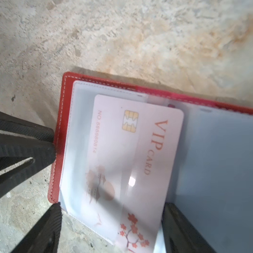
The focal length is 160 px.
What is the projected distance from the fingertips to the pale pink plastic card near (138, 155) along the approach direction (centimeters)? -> In the pointing direction, the distance still to close between the jaws and the pale pink plastic card near (138, 155) is 1.7 cm.
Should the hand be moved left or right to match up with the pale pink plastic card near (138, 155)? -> Horizontally, the pale pink plastic card near (138, 155) is offset from the gripper to the right.
